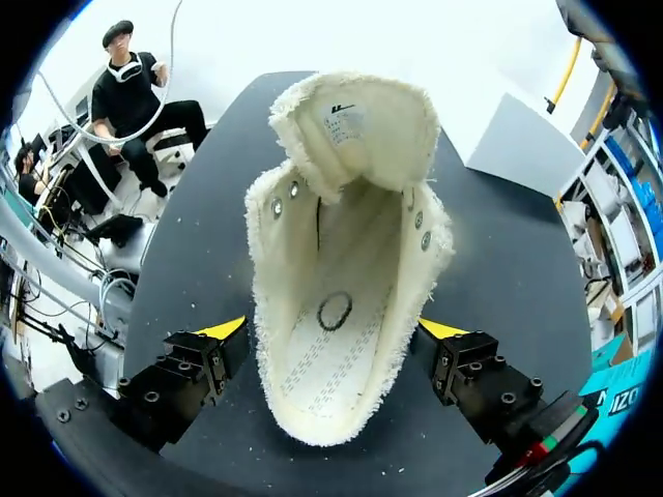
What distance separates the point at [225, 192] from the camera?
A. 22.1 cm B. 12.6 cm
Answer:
A
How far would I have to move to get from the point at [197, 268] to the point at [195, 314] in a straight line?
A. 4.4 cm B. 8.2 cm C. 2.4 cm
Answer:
A
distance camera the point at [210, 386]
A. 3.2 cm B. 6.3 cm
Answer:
B
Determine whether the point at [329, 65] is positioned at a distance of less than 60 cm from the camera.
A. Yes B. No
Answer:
B
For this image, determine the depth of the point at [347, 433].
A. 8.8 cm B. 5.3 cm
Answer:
A
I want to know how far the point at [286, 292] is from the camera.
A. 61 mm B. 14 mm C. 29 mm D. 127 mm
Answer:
D
